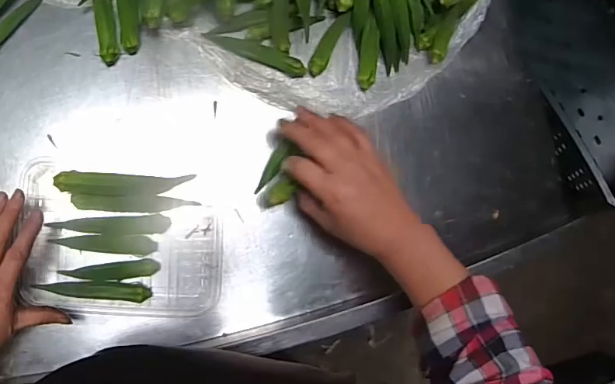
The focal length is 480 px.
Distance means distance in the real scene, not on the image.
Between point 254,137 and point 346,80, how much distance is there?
0.390 feet

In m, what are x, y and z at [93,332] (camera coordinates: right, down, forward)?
(-0.204, 0.140, 0.419)

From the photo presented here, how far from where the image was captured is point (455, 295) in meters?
0.384

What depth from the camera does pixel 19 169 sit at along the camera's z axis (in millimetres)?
409

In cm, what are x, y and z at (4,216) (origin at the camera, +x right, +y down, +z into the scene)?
(-25.7, 2.3, 35.0)

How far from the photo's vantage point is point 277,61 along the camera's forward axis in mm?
486

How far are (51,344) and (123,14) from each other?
1.111 ft

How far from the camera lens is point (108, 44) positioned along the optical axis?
42.7 centimetres

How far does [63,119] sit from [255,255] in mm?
236

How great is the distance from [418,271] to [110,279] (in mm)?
286

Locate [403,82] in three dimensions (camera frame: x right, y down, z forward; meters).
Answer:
(0.112, -0.122, 0.529)

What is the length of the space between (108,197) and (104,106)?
0.095 meters

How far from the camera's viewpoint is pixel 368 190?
412 mm

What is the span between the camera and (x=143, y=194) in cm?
43.4

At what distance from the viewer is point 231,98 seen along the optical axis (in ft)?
1.558

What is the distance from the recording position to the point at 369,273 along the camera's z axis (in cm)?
51.4

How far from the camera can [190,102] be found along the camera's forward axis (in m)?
0.464

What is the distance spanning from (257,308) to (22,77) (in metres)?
0.338
